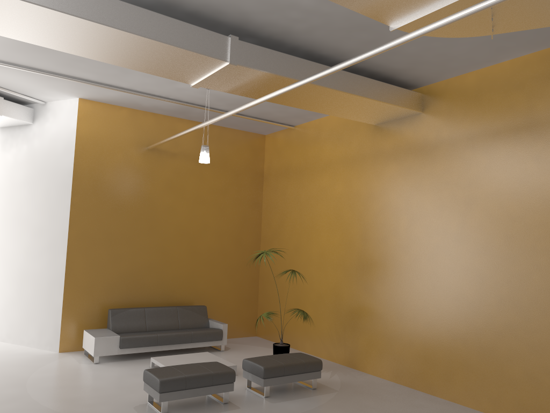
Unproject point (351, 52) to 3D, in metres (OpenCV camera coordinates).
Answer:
(0.98, -1.97, 6.13)

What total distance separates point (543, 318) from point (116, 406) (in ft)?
16.8

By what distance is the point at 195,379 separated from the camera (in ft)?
18.7

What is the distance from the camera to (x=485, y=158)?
631cm

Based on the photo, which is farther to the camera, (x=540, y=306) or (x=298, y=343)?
(x=298, y=343)

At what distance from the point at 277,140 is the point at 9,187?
17.8 feet

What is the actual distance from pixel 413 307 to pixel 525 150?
8.83ft

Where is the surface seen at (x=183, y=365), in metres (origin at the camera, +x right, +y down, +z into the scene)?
(-1.17, 2.03, 6.07)

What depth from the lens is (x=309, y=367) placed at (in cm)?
662

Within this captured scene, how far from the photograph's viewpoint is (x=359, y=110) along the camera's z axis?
7.17m

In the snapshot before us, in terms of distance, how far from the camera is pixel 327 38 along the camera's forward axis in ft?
18.8

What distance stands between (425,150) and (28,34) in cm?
536

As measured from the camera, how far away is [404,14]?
14.1ft

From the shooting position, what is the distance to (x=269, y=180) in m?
10.6

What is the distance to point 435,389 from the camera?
6645 mm

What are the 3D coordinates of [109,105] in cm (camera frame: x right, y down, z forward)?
(-310, -188, 890)

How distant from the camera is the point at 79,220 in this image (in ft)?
27.9

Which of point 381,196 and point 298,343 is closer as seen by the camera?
point 381,196

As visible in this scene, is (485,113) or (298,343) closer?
(485,113)

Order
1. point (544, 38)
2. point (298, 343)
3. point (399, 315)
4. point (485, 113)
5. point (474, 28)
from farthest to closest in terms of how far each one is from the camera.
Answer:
point (298, 343), point (399, 315), point (485, 113), point (544, 38), point (474, 28)

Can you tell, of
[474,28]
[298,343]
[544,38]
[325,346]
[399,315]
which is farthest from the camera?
[298,343]

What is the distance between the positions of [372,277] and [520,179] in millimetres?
2812

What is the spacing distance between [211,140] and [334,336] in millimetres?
4708
